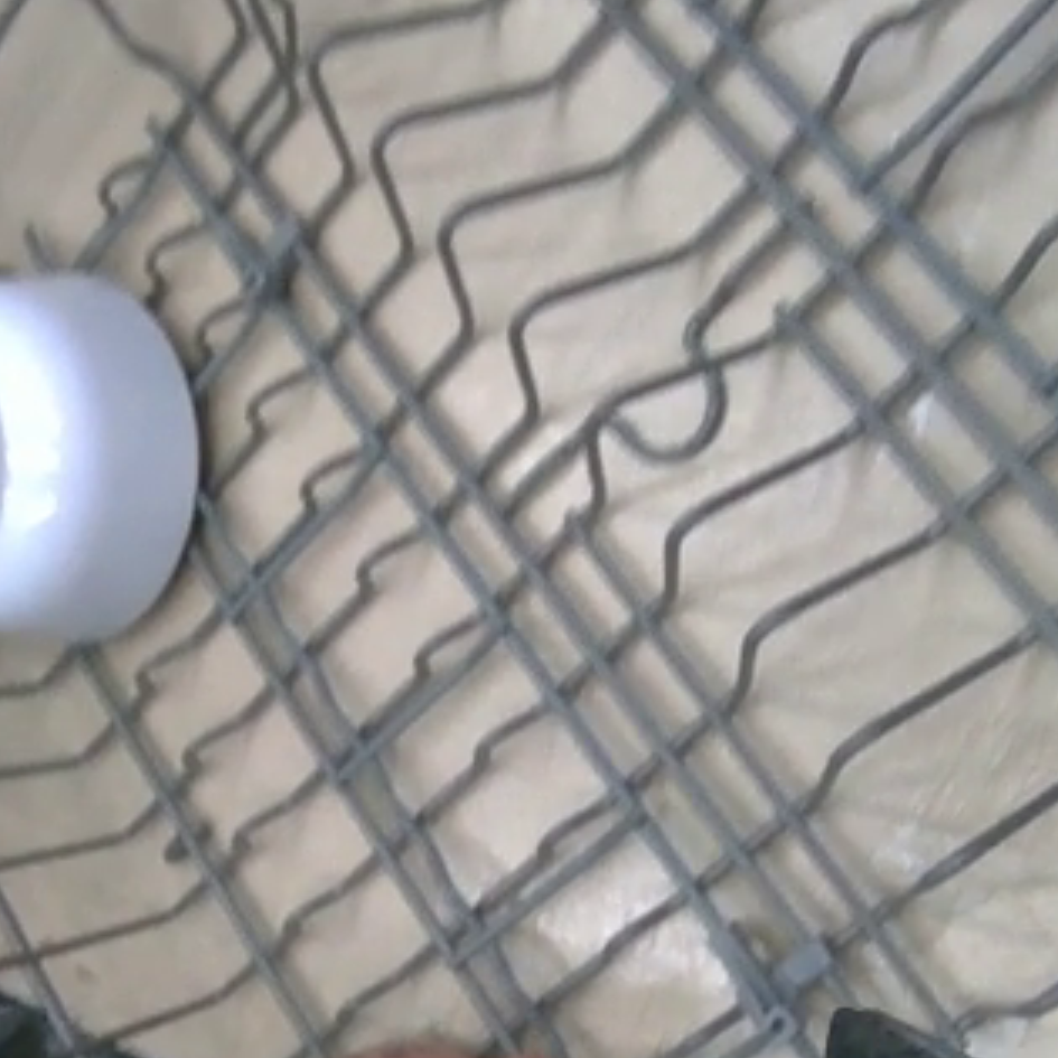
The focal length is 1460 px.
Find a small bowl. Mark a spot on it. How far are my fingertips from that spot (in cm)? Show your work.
Where the fingertips would meet: pixel (425, 1036), depth ≈ 14.6 cm
Small bowl: pixel (31, 408), depth ≈ 38.8 cm
Forward = object depth − fingertip depth = 38.8 − 14.6 = 24.2 cm
Right of the fingertips ≈ -10.9 cm
Down from the fingertips ≈ -10.7 cm
Distance = √(forward² + right² + down²) = √(24.2² + (-10.9)² + (-10.7)²) = 28.6 cm
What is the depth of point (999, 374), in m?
0.303
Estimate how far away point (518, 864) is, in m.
0.377
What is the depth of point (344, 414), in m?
0.397
